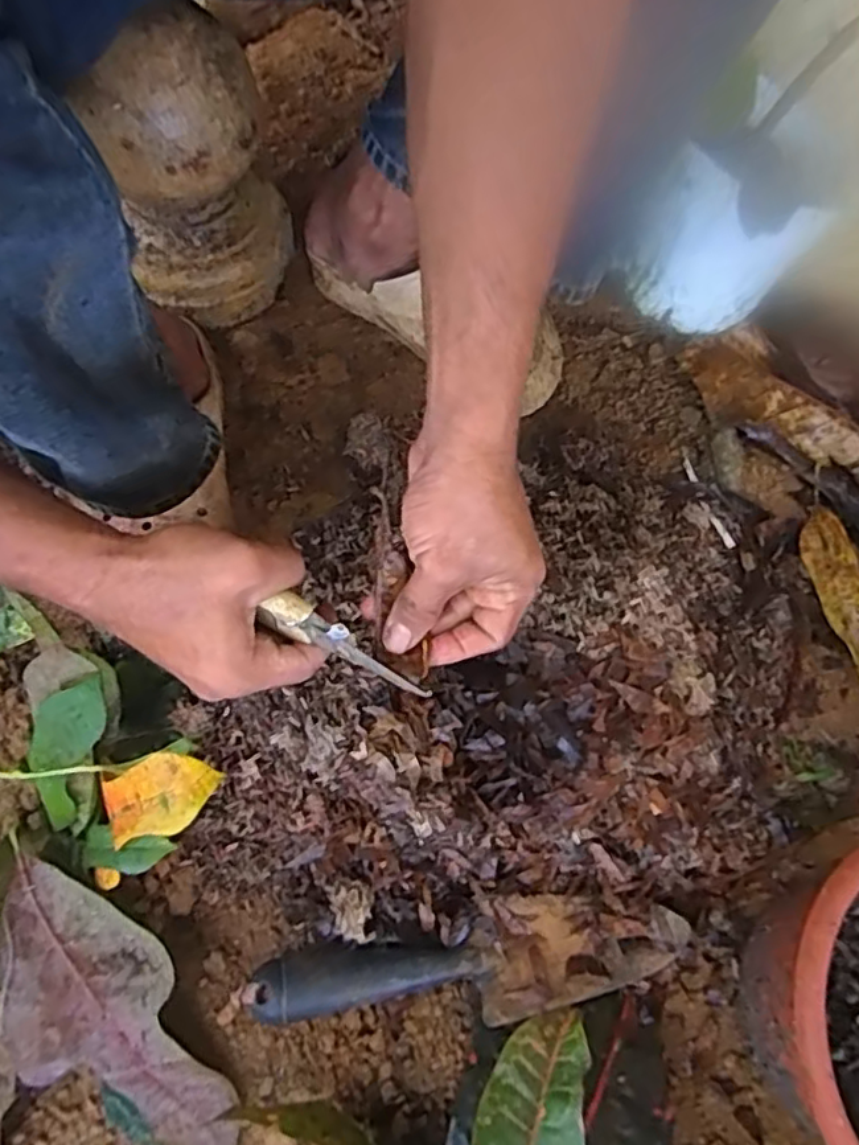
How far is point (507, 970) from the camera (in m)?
0.425
